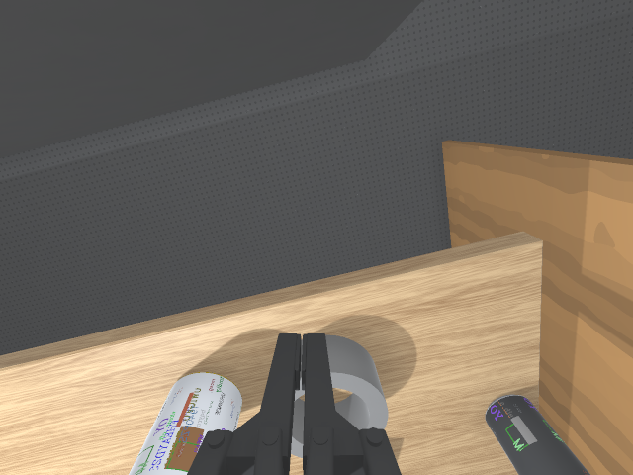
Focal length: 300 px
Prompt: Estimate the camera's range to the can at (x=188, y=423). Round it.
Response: About 0.25 metres

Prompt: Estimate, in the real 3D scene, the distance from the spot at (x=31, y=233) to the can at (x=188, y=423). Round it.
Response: About 0.99 metres

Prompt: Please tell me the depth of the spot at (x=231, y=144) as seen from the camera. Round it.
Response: About 0.83 metres

